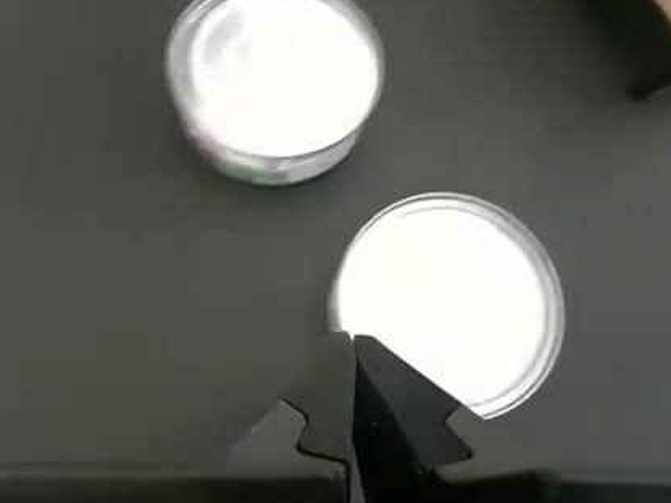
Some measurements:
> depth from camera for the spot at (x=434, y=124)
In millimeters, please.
Its depth is about 260 mm.
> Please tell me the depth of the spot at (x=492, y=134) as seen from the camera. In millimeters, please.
Somewhere near 263 mm.
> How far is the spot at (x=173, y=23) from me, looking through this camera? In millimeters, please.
The depth is 251 mm.
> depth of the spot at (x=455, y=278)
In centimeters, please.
20.5 cm.
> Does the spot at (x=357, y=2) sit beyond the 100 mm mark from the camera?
yes
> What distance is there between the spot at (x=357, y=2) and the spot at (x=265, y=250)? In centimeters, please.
Best guess: 14.1 cm.
